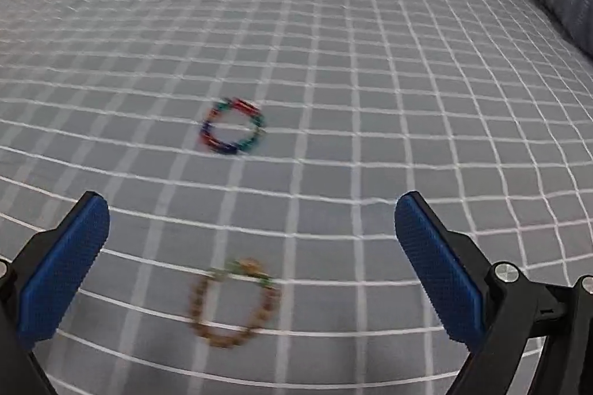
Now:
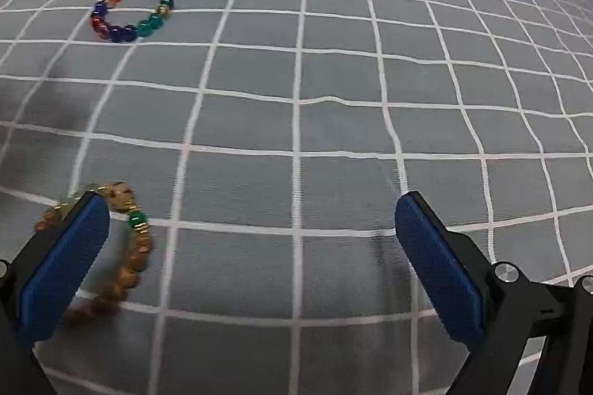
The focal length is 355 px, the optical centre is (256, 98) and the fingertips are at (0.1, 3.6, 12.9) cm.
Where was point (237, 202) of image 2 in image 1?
[326, 267]
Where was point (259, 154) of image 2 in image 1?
[337, 238]
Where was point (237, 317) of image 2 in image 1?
[329, 333]
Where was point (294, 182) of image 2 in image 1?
[360, 256]
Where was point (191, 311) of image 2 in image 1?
[302, 331]
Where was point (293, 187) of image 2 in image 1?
[358, 258]
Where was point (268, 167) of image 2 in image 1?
[343, 246]
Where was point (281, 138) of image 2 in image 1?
[350, 227]
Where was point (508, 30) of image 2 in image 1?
[506, 131]
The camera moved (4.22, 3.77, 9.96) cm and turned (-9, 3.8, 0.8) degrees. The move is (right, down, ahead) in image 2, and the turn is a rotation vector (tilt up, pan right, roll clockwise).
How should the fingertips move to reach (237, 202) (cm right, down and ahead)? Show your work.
In image 1: (326, 267)
Lens distortion: too large to triangulate
Depth by eye ≈ 14.4 cm
Right of the camera = (x − centre x) × depth / focal length = (237 − 256) × 14.4 / 355 = -0.8 cm
Down from the camera = (y − centre y) × depth / focal length = (202 − 98) × 14.4 / 355 = 4.2 cm
From the fingertips = (right, down, depth) − fingertips = (-0.8, 4.2, 14.4) − (0.1, 3.6, 12.9) = (-0.9, 0.6, 1.5) cm
Between the fingers? maybe
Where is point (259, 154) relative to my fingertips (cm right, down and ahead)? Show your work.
In image 1: (337, 238)
Lens distortion: too large to triangulate
Depth by eye ≈ 16.0 cm
Right of the camera = (x − centre x) × depth / focal length = (259 − 256) × 16.0 / 355 = 0.1 cm
Down from the camera = (y − centre y) × depth / focal length = (154 − 98) × 16.0 / 355 = 2.5 cm
From the fingertips = (right, down, depth) − fingertips = (0.1, 2.5, 16.0) − (0.1, 3.6, 12.9) = (0.0, -1.1, 3.1) cm
Between the fingers? no
